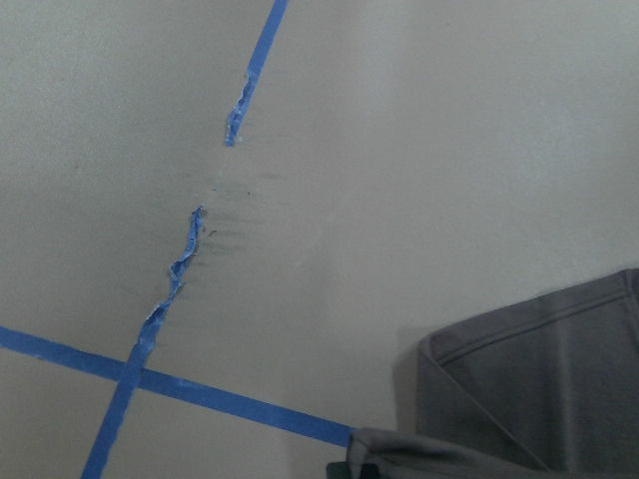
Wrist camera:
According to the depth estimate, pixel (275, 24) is 13 inches from the camera.
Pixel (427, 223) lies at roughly 11 inches from the camera.
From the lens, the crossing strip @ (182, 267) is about 10 inches away.
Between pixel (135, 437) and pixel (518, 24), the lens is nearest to pixel (135, 437).
